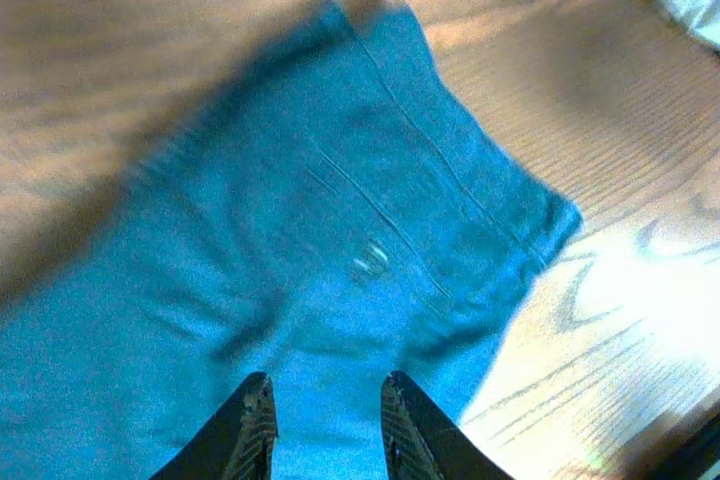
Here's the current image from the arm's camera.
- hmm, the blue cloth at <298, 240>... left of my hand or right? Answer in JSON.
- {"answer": "left"}
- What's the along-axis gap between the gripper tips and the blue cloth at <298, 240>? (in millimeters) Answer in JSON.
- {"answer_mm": 156}
